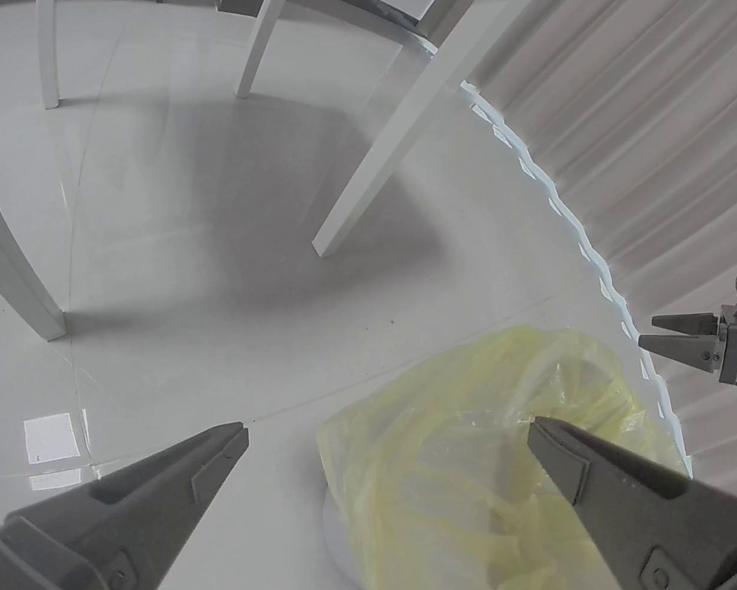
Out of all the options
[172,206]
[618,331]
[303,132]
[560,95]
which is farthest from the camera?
[560,95]

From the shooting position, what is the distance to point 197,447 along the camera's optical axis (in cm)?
7.3

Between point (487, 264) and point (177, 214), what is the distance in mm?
579

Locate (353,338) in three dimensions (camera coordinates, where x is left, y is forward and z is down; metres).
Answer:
(0.019, 0.395, 0.055)

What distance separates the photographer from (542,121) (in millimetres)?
1164

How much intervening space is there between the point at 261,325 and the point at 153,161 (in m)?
0.279

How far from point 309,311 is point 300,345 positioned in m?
0.047

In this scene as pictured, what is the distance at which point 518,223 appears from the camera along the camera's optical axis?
0.840m

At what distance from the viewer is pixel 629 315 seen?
1017 millimetres

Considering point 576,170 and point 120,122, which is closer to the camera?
point 120,122

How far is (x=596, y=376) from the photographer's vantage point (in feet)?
0.649

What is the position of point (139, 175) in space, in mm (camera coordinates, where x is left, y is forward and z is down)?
(305, 336, -152)

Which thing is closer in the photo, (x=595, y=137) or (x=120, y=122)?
(x=120, y=122)

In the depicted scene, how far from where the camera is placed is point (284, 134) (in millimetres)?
509

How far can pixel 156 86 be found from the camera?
0.409 m

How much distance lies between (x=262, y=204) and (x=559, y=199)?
4.115ft

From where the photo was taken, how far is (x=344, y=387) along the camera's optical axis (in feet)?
1.179

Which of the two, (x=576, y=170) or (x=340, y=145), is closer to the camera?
(x=340, y=145)

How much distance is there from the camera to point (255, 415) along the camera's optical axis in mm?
296

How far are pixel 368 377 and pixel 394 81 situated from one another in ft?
3.257

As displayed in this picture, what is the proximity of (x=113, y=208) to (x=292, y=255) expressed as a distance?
23.7 centimetres

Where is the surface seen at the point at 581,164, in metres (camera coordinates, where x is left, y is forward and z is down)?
(-0.897, 1.069, -0.539)

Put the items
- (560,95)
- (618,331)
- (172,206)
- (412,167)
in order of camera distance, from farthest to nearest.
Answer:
(560,95)
(618,331)
(412,167)
(172,206)
